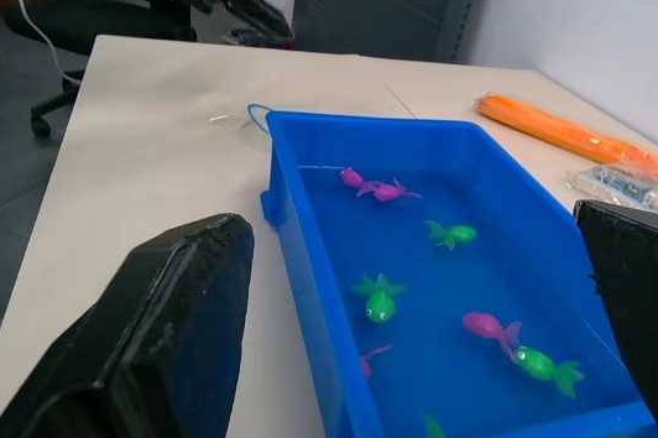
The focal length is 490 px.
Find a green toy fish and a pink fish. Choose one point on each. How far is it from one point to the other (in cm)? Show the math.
Green toy fish: pixel (379, 293), depth: about 30.0 cm
Pink fish: pixel (480, 324), depth: about 28.7 cm
Difference in the image plane: about 6.2 cm
Depth difference = 30.0 - 28.7 = 1.3 cm
Straight-line distance = sqrt(difference in the image plane^2 + depth difference^2) = sqrt(6.2^2 + 1.3^2) = 6.3 cm
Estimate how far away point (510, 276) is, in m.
0.355
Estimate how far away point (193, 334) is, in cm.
6.5
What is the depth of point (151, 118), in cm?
48.3
